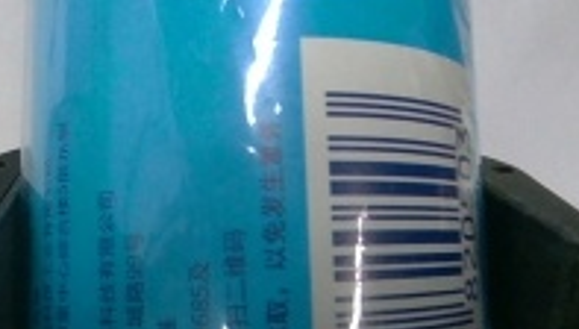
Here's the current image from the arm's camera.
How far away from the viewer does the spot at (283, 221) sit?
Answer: Approx. 7.1 centimeters.
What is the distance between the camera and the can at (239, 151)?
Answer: Approx. 7.2 centimeters.
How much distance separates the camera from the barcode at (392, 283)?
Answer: Approx. 7.4 centimeters.
